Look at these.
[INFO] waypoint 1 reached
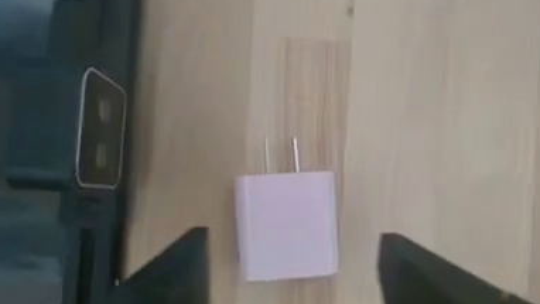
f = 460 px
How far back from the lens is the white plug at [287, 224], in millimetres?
The camera sees the white plug at [287, 224] at a depth of 184 millimetres.
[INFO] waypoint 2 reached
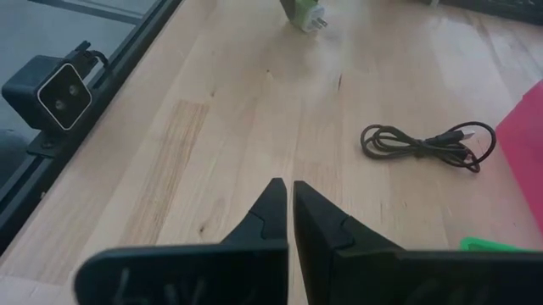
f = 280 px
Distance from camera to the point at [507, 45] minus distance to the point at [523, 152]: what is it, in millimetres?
The point at [507, 45] sits deeper in the scene than the point at [523, 152], by 168 millimetres.
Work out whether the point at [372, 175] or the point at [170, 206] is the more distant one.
From the camera's viewpoint, the farther of the point at [372, 175] and the point at [170, 206] is the point at [372, 175].
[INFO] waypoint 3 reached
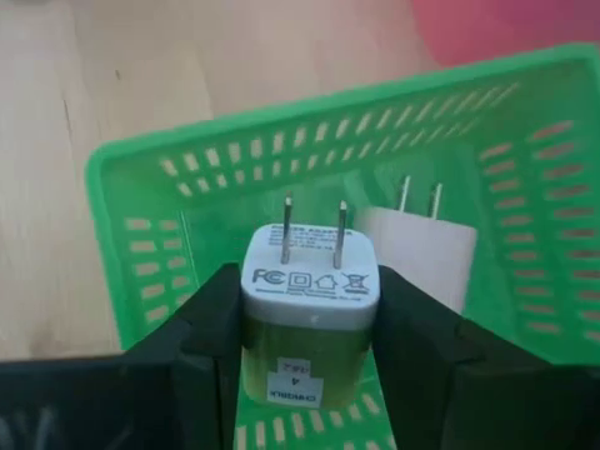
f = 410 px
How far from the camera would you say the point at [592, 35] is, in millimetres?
In this image, the depth of the point at [592, 35] is roughly 190 millimetres.
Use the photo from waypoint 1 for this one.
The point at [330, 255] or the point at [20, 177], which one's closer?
Looking at the point at [20, 177] and the point at [330, 255], what sits nearer the lens is the point at [20, 177].
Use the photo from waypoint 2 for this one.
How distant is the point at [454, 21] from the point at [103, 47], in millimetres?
distance from the point at [103, 47] to the point at [454, 21] is roughly 543 millimetres
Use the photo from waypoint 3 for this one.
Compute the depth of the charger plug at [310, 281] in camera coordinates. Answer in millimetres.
The charger plug at [310, 281] lies at roughly 97 millimetres from the camera.
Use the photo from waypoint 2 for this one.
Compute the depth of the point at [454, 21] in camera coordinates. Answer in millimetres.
The point at [454, 21] is at a depth of 471 millimetres.
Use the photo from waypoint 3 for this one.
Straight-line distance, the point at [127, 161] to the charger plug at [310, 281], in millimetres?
The estimated distance from the charger plug at [310, 281] to the point at [127, 161] is 61 millimetres.
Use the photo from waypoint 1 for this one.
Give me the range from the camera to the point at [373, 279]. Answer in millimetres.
From the lens, the point at [373, 279] is about 213 millimetres away.
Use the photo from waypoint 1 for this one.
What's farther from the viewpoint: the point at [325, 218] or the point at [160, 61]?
Between the point at [325, 218] and the point at [160, 61], the object deeper in the scene is the point at [160, 61].
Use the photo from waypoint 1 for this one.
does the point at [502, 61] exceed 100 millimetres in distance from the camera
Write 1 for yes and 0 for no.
1
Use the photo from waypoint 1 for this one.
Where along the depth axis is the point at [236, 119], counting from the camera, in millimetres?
The image puts the point at [236, 119] at a depth of 215 millimetres.
